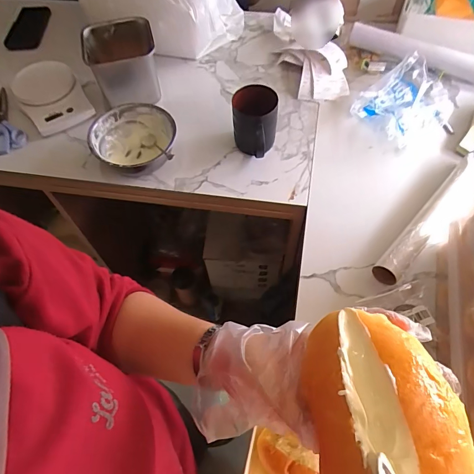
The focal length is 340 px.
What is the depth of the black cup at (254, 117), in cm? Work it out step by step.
Edges: (255, 84), (255, 157)
Actual span ≈ 14.2 cm
Span in the image = 157 - 84 = 73 px
Depth = focal length · actual span / span in the image = 340 · 14.2 / 73 = 66.1 cm
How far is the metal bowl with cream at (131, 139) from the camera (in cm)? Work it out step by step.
Edges: (87, 137), (176, 137)
Actual span ≈ 17.4 cm
Span in the image = 176 - 87 = 89 px
Depth = focal length · actual span / span in the image = 340 · 17.4 / 89 = 66.5 cm
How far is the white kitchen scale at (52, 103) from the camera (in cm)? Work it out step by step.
Edges: (31, 64), (69, 129)
Actual span ≈ 16.4 cm
Span in the image = √((69 - 31)² + (129 - 64)²) = 75 px
Depth = focal length · actual span / span in the image = 340 · 16.4 / 75 = 74.3 cm
